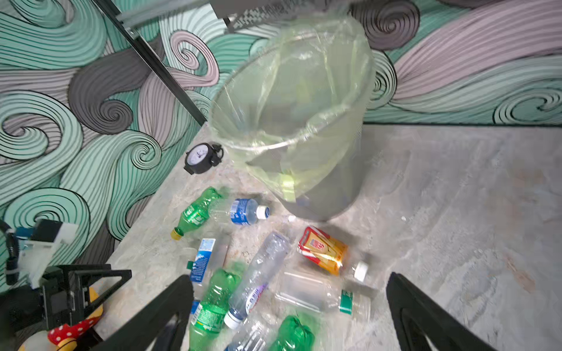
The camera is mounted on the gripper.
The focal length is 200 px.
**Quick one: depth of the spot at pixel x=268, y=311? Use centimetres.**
40.3

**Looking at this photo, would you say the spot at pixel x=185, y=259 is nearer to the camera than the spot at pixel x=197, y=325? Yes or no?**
No.

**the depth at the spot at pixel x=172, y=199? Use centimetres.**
68.1

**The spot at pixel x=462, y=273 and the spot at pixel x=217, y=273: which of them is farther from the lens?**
spot at pixel x=217, y=273

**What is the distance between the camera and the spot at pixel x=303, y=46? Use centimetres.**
37.2

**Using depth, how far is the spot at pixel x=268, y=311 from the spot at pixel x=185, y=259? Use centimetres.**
27.5

